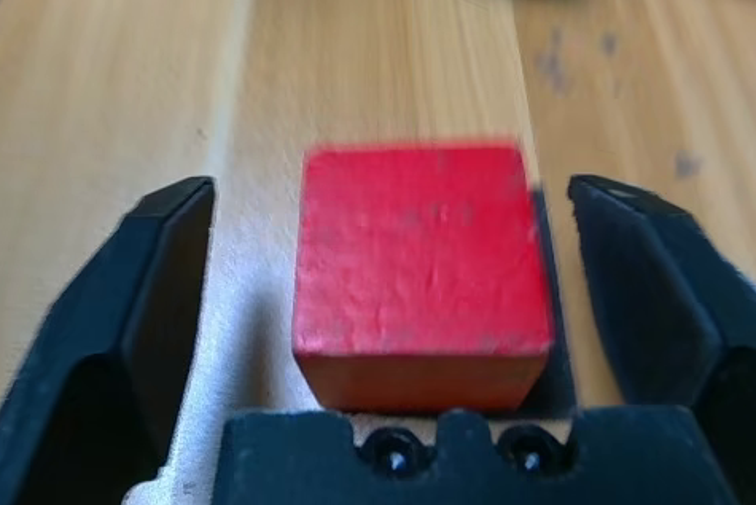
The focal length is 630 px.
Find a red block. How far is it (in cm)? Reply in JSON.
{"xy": [422, 309], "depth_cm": 9.8}
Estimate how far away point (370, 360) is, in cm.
9.8
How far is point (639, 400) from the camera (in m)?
0.095
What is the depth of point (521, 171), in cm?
11.0
